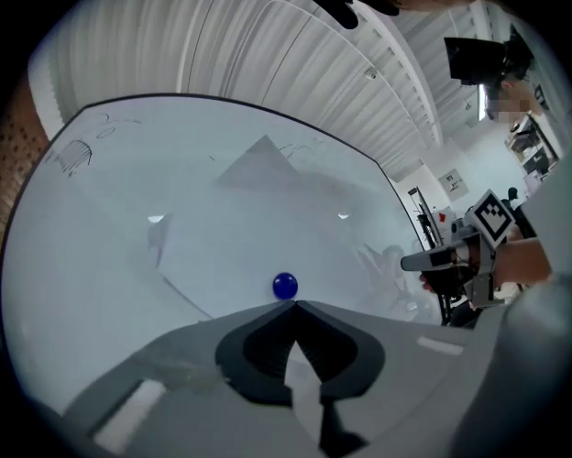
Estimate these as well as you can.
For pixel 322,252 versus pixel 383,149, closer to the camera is pixel 322,252.
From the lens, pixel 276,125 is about 0.31 metres away.
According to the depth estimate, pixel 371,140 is 1.85 metres from the camera.
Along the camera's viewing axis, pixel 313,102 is 1.23 metres out.
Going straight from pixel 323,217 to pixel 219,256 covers 0.16 metres.
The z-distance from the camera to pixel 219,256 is 0.13 metres.
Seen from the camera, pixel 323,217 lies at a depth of 0.22 metres.
